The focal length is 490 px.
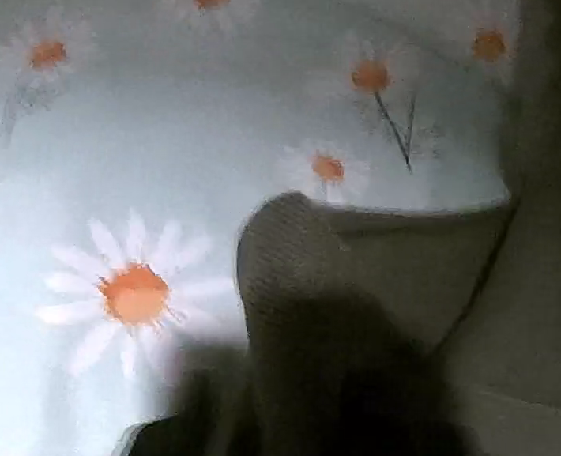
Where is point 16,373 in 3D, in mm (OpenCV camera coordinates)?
(-77, 40, 121)

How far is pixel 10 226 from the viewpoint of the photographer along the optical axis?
14.9 centimetres

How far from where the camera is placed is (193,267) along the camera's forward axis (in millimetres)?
153

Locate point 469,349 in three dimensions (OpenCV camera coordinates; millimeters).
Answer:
(61, 39, 146)

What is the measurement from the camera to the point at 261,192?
0.572 ft

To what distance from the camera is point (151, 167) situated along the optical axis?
0.566 feet

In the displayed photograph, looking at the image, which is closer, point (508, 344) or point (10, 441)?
point (10, 441)

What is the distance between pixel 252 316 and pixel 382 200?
7.3cm

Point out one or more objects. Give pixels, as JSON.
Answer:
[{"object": "daisy-print duvet", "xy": [69, 100]}]

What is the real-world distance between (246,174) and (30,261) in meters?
0.08

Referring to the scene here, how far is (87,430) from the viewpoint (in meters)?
0.12

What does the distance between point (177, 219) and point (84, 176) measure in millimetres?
39

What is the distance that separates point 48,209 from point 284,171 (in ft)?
0.28

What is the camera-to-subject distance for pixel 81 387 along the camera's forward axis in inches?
4.83

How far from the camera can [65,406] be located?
11.9 cm

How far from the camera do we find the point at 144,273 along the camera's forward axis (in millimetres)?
148

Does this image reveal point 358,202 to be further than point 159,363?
Yes
